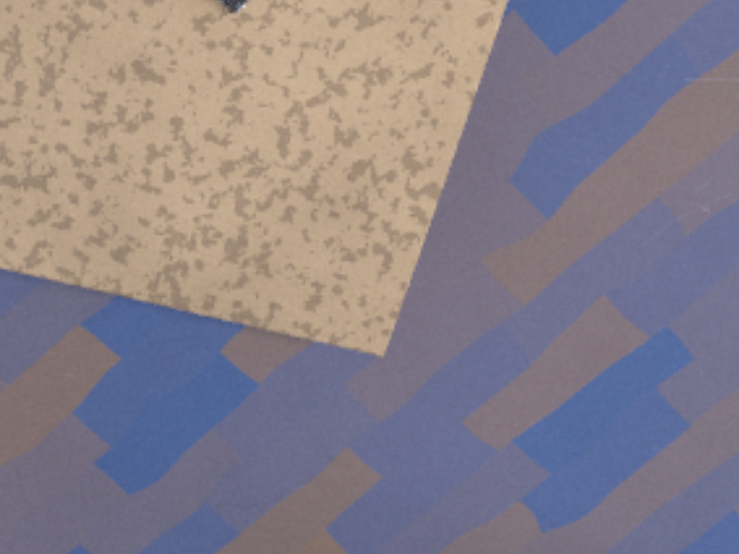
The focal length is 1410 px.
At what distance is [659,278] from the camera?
0.351m

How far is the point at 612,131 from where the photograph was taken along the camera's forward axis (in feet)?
1.097

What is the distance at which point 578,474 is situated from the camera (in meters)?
0.372

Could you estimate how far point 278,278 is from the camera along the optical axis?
11.85 inches

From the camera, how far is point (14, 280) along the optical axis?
33.2 centimetres
